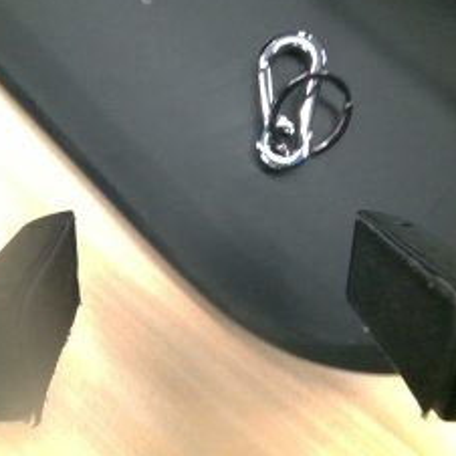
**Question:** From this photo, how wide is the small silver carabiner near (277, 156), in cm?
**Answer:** roughly 2.0 cm

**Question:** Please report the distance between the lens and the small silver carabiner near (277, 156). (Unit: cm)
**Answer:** roughly 15.6 cm

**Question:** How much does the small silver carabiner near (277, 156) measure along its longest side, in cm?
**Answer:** roughly 4.9 cm

